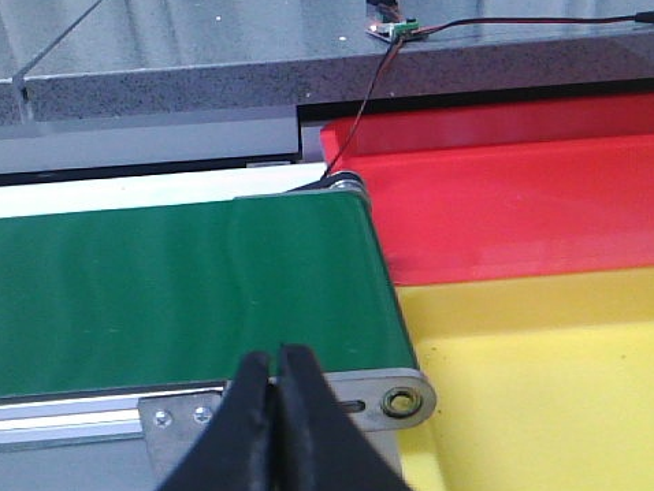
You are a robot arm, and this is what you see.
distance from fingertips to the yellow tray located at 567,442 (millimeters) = 241
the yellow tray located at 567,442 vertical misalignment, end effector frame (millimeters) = 132 down
